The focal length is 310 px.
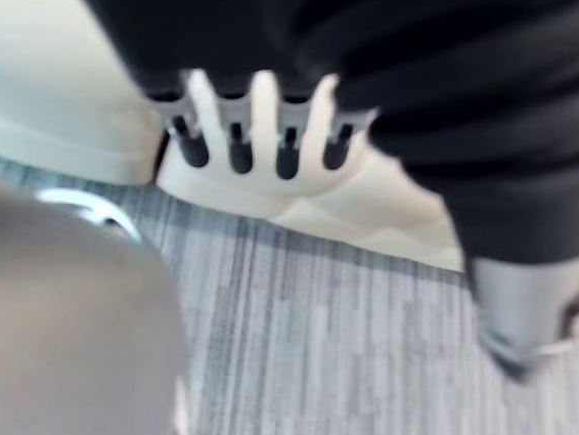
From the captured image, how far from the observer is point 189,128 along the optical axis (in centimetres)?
20.7

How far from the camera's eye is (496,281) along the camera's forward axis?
0.140 m

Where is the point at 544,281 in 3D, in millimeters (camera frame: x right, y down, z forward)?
(105, 27, 129)

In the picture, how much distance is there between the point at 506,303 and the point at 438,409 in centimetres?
90.1

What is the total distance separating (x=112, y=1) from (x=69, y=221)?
0.104 metres

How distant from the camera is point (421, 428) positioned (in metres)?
0.803

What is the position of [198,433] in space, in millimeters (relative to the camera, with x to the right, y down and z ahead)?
(-167, 397, 541)

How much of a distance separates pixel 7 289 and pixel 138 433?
0.103 m

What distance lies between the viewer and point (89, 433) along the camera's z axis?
0.122 m

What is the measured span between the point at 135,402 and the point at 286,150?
0.609 feet

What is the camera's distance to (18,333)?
10.4 centimetres

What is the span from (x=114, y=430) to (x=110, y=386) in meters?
0.020

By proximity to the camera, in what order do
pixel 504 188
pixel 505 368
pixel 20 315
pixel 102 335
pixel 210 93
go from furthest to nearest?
pixel 210 93 → pixel 505 368 → pixel 102 335 → pixel 20 315 → pixel 504 188

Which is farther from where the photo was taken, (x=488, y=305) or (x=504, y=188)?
(x=488, y=305)

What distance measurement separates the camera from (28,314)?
0.109 metres

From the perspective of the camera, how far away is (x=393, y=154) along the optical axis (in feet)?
0.272

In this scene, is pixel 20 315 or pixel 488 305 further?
pixel 488 305

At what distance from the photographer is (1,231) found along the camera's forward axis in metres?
0.114

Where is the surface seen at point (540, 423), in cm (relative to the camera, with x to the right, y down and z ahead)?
(84.3, 69.1, 101.0)

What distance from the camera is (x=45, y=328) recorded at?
0.113 m

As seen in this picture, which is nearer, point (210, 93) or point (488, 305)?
point (488, 305)

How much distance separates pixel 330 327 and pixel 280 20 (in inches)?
29.04

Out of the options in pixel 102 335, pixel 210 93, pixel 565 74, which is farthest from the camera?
pixel 210 93
